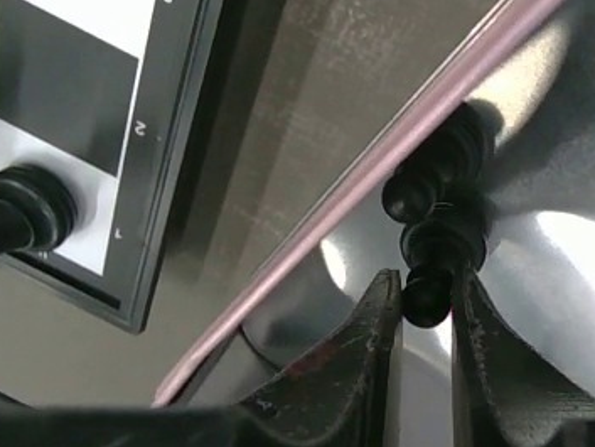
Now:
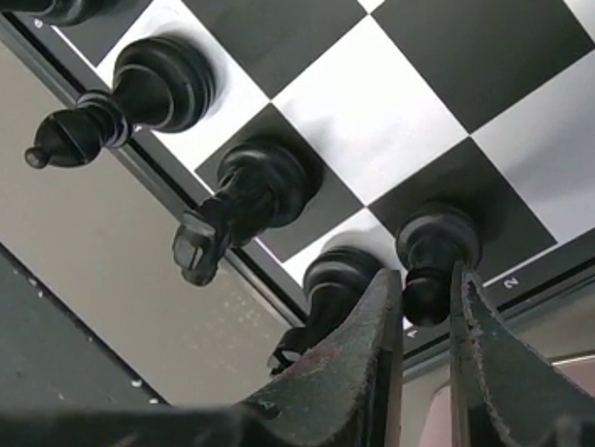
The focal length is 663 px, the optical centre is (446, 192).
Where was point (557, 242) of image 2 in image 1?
[139, 58]
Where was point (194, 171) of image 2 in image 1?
out of view
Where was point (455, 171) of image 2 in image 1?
[17, 31]
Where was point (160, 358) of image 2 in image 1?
[37, 383]
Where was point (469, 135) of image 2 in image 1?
out of view
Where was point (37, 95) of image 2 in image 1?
out of view
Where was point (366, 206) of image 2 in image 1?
out of view
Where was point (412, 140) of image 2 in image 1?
out of view
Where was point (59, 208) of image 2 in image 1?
out of view
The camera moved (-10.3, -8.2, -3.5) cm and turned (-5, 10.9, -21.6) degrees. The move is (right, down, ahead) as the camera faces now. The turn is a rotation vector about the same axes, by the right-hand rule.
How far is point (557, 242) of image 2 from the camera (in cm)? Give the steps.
In image 1: (139, 58)
Lens distortion: small
Corrected for the turn = (139, 58) rotated by (5, -10.9, 21.6) degrees = (56, -166)
Parallax in x = 56 - 557 = -501 px
Pixels from centre = 56 - 446 = -390 px
Depth = (focal length · move right - pixels from centre · move ahead) / parallax = (663 · (-10.3) - (-390) · (-3.5)) / (-501) = (-6828.9 - 1365) / (-501) = -8193.9 / (-501) = 16.4 cm
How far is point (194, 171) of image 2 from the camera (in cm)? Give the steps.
In image 1: out of view, so can't triangulate
Depth ≈ 17.8 cm
